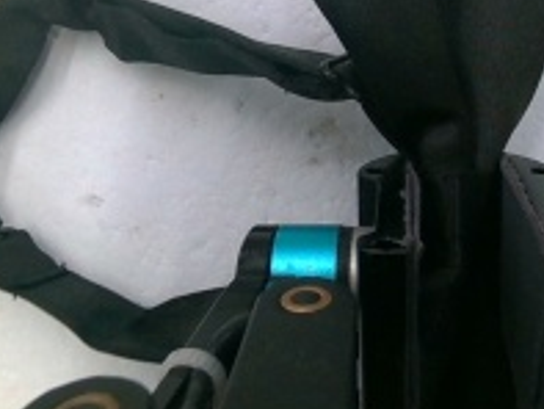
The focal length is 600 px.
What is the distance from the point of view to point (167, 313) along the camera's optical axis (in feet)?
0.404

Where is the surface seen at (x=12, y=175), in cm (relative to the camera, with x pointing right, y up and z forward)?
(-5.6, 0.7, 14.8)

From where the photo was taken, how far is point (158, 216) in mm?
137

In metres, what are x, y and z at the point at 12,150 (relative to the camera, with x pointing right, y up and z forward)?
(-0.056, 0.012, 0.147)

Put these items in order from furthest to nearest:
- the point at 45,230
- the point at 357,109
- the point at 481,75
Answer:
the point at 45,230 → the point at 357,109 → the point at 481,75

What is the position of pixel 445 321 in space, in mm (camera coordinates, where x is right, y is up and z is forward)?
(25, -17, 83)

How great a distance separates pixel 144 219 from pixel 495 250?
80mm

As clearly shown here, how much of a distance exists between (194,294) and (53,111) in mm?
52

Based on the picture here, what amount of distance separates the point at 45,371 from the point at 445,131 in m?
0.109

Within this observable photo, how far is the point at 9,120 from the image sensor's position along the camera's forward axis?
0.483 feet

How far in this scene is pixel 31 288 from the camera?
138 mm

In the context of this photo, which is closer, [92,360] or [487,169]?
[487,169]

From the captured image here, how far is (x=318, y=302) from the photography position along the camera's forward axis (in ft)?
0.226

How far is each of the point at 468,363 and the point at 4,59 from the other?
0.115m

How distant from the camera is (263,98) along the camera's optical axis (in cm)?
12.9

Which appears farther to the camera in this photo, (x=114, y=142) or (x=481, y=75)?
(x=114, y=142)

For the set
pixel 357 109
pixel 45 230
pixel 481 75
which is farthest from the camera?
pixel 45 230

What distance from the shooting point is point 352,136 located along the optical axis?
0.123 m

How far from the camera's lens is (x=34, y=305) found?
138mm

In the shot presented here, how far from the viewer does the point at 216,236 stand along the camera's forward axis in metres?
0.133

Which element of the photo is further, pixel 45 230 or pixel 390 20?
pixel 45 230
